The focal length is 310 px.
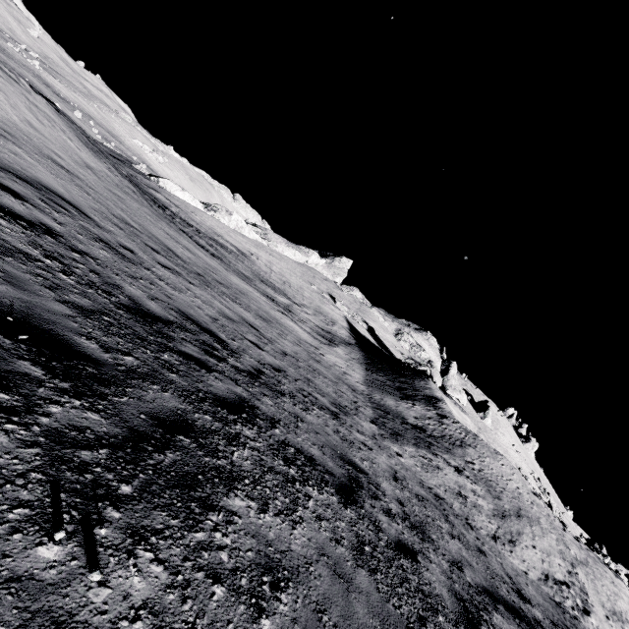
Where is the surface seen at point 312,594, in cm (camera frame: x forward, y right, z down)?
(230, -2, 205)

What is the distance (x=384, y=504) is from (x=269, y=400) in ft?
9.28

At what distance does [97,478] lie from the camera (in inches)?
71.3

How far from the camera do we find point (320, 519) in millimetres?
3387

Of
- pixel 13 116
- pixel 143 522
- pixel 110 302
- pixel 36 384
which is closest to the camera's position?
pixel 143 522

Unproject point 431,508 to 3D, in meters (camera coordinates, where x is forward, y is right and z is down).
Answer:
(8.34, 3.12, 5.15)

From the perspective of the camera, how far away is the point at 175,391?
3424 millimetres

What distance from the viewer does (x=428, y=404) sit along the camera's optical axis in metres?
20.5

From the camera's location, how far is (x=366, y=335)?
37.3 m

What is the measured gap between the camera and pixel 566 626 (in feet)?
27.7

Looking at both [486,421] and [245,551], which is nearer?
[245,551]

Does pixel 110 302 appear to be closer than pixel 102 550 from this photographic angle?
No

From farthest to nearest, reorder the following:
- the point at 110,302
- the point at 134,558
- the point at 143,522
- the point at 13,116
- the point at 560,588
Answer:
the point at 560,588 > the point at 13,116 > the point at 110,302 > the point at 143,522 > the point at 134,558

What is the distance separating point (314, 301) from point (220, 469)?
30914 millimetres

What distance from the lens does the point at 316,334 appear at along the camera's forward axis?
2189cm

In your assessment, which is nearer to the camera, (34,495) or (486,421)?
(34,495)

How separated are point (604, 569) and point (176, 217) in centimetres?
3118

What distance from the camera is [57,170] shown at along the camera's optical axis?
26.6ft

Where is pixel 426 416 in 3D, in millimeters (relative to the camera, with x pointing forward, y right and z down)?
(18109, 6423, 5857)

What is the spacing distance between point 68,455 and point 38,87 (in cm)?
9839

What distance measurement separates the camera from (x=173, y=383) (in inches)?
140

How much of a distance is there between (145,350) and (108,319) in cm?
60

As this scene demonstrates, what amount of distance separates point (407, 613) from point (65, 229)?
283 inches
